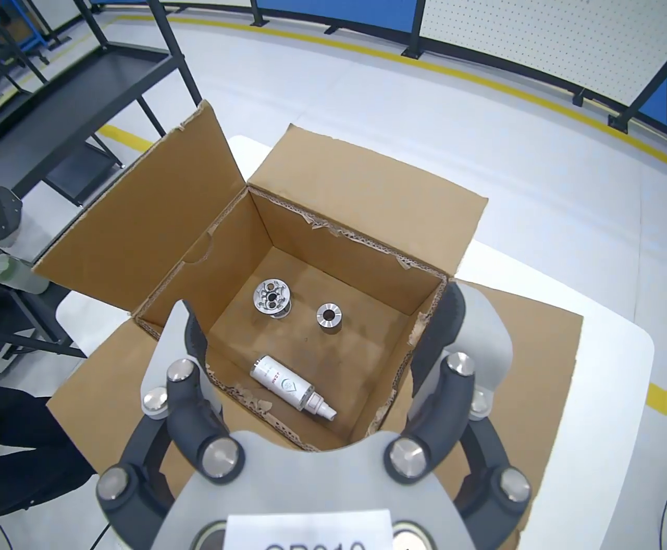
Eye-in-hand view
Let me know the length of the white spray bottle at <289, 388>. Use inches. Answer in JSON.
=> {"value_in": 5}
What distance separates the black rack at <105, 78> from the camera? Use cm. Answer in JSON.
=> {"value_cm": 56}
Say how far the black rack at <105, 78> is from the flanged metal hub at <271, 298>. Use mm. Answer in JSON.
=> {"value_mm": 723}
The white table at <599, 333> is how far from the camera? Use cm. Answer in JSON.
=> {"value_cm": 39}
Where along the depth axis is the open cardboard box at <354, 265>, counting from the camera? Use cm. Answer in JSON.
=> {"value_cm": 38}
